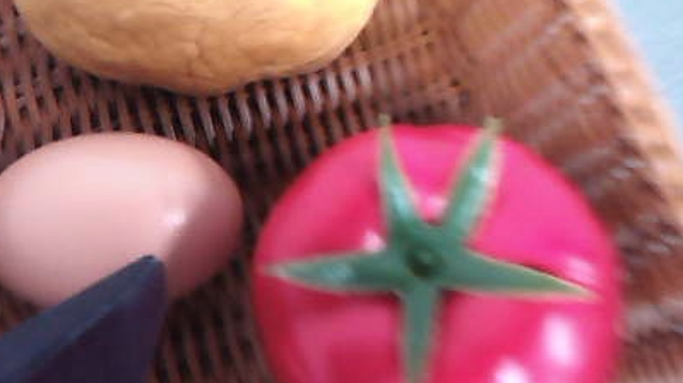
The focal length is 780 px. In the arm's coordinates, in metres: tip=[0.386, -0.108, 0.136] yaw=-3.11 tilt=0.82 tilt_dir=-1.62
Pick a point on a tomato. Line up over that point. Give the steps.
Tomato: at (439, 300)
Where the gripper would land: (446, 310)
Error right in the picture ≈ -0.002 m
Error up in the picture ≈ 0.002 m
Picture right, in the arm's axes = (cos(yaw), sin(yaw)) = (cos(-3.11), sin(-3.11)) = (-1.000, -0.032)
Picture up, in the arm's axes = (-sin(yaw), cos(yaw)) = (0.032, -1.000)
Move = error right × picture right + error up × picture up = -0.002 × (-1.000, -0.032) + 0.002 × (0.032, -1.000) = (0.002, -0.002) m
Target = tip + move = (0.386, -0.108) + (0.002, -0.002) = (0.388, -0.110) m
Length of the move = √(0.002² + (-0.002)²) = 0.003 m
Lined up before moving (within 0.02 m)? 0.003 < 0.02, so yes
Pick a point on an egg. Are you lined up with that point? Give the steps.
Egg: at (103, 212)
Where the gripper would land: (446, 310)
Error right in the picture ≈ -0.078 m
Error up in the picture ≈ 0.026 m
Picture right, in the arm's axes = (cos(yaw), sin(yaw)) = (cos(-3.11), sin(-3.11)) = (-1.000, -0.032)
Picture up, in the arm's axes = (-sin(yaw), cos(yaw)) = (0.032, -1.000)
Move = error right × picture right + error up × picture up = -0.078 × (-1.000, -0.032) + 0.026 × (0.032, -1.000) = (0.079, -0.024) m
Target = tip + move = (0.386, -0.108) + (0.079, -0.024) = (0.465, -0.132) m
Length of the move = √(0.079² + (-0.024)²) = 0.083 m
Lined up (within 0.02 m)? 0.083 ≥ 0.02, so no
